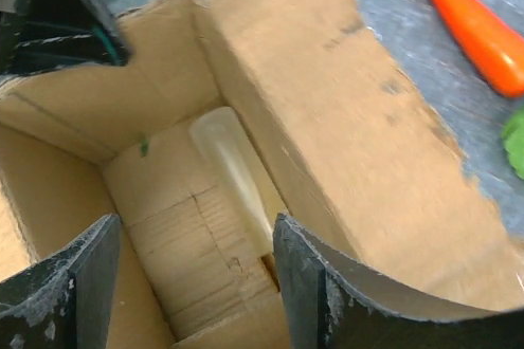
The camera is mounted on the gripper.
How far ahead of the fingertips is the box at (x=360, y=158), measured along the gripper's pointing direction? Tell me briefly.
=> The along-axis distance from the fingertips to the box at (x=360, y=158) works out to 57mm.
Does reaching the box at (x=360, y=158) mean moving the hand left or right? Tell me briefly.
=> To reach the box at (x=360, y=158), the hand has to go right.
Would the hand remain short of the carrot at (x=506, y=59) following a 100mm forward move along its axis?
=> Yes.
What lateral offset separates the carrot at (x=506, y=59) from the gripper's fingertips? Tell me briefly.
=> The arm's lateral step to align the jaws with the carrot at (x=506, y=59) is 291mm right.
